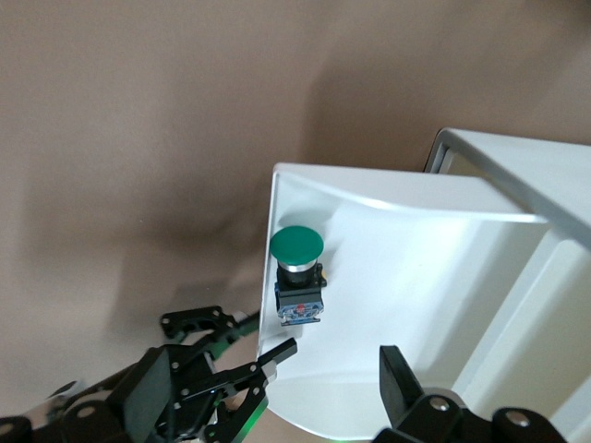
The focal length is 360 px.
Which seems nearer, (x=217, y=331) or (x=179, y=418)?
(x=179, y=418)

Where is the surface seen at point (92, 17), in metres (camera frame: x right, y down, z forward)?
(-0.145, -0.146, 0.250)

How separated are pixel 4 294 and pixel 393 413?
43.4cm

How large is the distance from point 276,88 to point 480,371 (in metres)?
0.28

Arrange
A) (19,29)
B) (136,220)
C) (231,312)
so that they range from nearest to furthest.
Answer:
1. (19,29)
2. (136,220)
3. (231,312)

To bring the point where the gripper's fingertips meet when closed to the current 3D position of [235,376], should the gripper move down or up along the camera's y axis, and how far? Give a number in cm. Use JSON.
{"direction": "down", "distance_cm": 6.0}

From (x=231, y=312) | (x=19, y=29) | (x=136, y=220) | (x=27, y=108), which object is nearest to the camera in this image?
(x=19, y=29)

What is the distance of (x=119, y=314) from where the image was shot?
41.4 centimetres

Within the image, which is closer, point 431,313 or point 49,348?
point 431,313

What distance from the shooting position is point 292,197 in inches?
9.96

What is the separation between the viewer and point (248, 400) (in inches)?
10.76

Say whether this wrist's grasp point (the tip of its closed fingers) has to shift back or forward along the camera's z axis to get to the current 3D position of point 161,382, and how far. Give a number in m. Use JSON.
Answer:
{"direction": "back", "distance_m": 0.024}

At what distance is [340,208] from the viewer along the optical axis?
0.27m

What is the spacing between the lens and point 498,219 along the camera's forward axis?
21.2cm

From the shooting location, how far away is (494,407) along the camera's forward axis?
0.29 meters

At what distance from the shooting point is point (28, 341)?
42.3cm

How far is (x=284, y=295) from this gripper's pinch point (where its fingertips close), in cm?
10.3

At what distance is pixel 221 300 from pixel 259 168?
0.577ft

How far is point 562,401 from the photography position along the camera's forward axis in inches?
9.10

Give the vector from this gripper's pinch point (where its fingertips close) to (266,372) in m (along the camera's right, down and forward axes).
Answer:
(-0.014, 0.061, 0.123)

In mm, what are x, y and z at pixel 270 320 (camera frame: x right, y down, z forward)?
(-24, 85, 312)

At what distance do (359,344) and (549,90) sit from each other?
296 millimetres

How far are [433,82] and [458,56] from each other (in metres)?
0.03

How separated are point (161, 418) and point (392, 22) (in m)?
0.34

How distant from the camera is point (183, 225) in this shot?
0.36m

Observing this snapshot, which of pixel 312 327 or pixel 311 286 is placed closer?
pixel 311 286

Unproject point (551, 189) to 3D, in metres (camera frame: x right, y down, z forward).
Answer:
(0.156, -0.021, 0.218)
